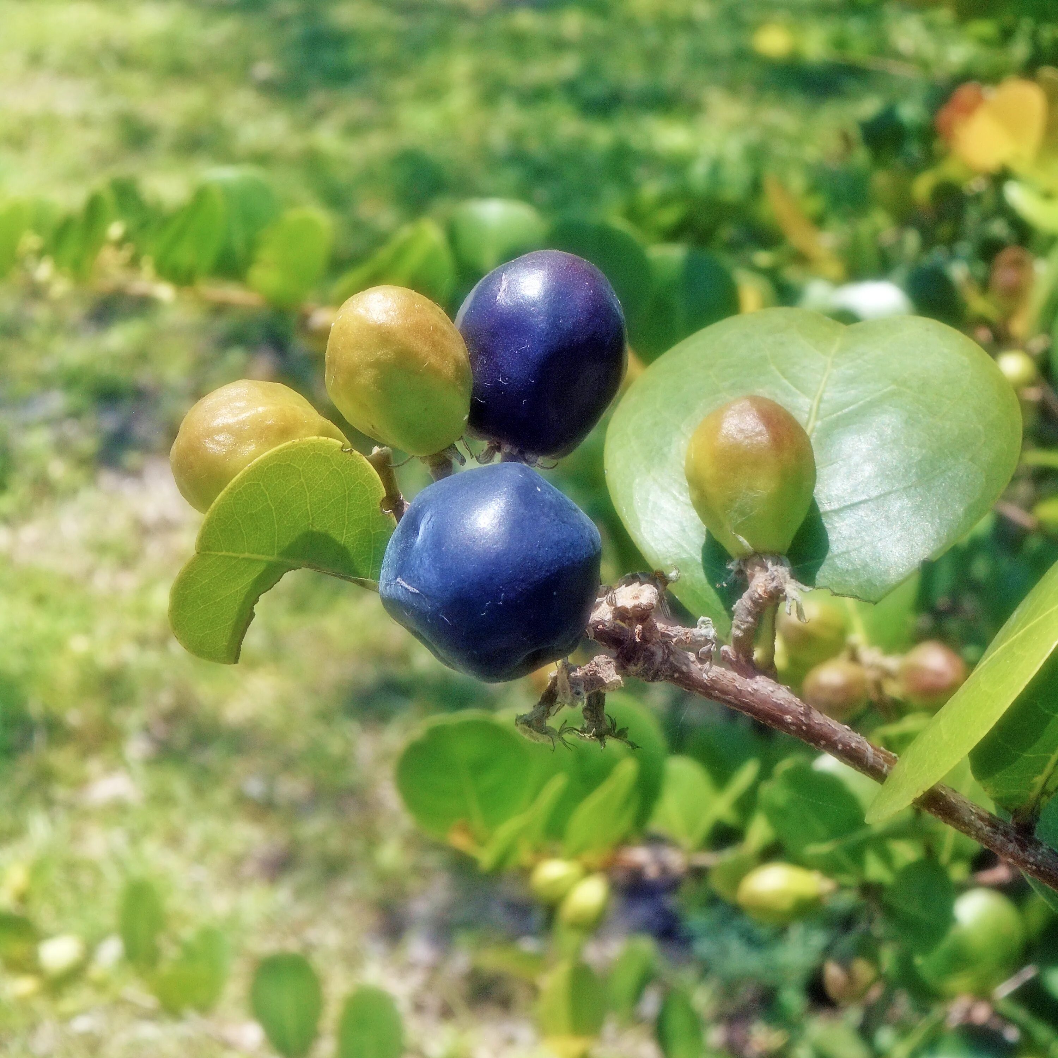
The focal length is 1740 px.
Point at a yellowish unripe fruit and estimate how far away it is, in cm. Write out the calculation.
Pixel: (239, 434)
Opposite edges: (174, 470), (305, 400)
Span in pixels = √((305 - 174)² + (470 - 400)²) = 149 px
Real span ≈ 1.6 cm
Depth = focal length × real span / span in pixels = 1740 × 1.6 / 149 = 18.7 cm
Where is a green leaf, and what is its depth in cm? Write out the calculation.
Pixel: (859, 426)
Opposite edges: (605, 461), (1018, 426)
Span in pixels = √((1018 - 605)² + (461 - 426)²) = 414 px
Real span ≈ 5.0 cm
Depth = focal length × real span / span in pixels = 1740 × 5.0 / 414 = 21.0 cm
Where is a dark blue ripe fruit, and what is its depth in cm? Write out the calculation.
Pixel: (493, 570)
Opposite edges: (385, 555), (597, 585)
Span in pixels = √((597 - 385)² + (585 - 555)²) = 214 px
Real span ≈ 2.1 cm
Depth = focal length × real span / span in pixels = 1740 × 2.1 / 214 = 17.1 cm
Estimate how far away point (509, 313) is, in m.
0.191
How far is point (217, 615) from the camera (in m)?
0.186
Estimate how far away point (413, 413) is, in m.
0.185
